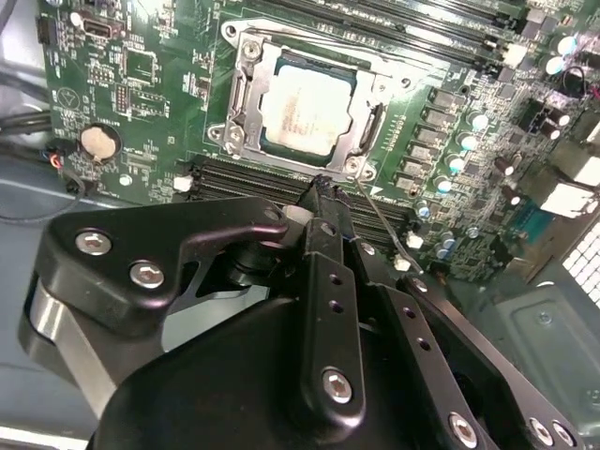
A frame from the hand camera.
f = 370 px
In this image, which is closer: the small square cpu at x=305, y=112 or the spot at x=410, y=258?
the small square cpu at x=305, y=112

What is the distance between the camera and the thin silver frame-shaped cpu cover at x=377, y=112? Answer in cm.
20.4 centimeters

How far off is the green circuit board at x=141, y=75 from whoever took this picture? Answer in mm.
200 millimeters

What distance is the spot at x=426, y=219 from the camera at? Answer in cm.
23.7 centimeters

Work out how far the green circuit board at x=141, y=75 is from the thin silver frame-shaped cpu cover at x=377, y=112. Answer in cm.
13.0 centimeters

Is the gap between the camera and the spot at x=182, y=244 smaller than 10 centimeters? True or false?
true

